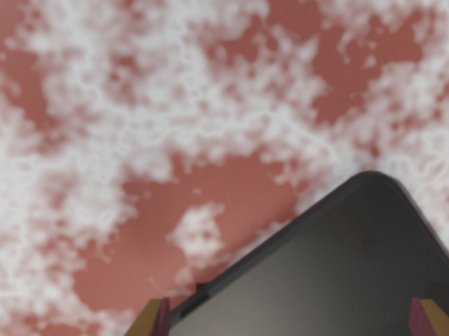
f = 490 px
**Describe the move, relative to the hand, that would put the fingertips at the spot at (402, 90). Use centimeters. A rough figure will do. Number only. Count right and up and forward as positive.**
4, 6, 3

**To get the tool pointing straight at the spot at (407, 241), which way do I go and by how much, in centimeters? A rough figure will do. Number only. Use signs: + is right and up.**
4, 1

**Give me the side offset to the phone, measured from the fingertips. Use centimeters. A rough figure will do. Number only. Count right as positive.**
1

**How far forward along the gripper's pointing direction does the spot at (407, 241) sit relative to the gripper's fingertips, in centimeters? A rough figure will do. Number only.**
2

